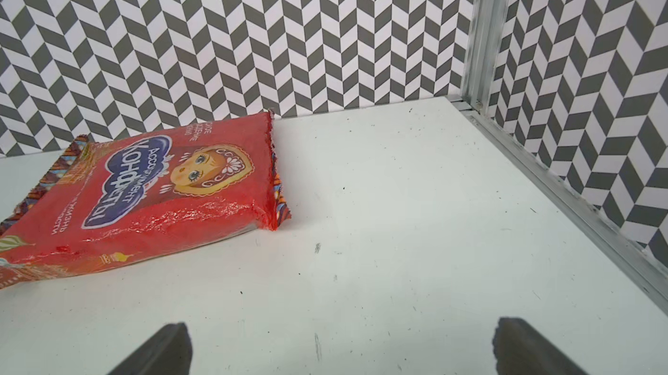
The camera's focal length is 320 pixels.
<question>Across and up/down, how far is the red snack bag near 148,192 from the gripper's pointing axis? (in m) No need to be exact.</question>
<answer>Left 0.14 metres and down 0.06 metres</answer>
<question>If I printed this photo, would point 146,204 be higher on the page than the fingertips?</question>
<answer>Yes</answer>
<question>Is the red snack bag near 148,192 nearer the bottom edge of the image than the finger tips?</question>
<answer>No</answer>
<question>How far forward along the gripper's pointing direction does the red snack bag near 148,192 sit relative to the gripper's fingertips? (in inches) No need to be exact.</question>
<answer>~6 inches</answer>
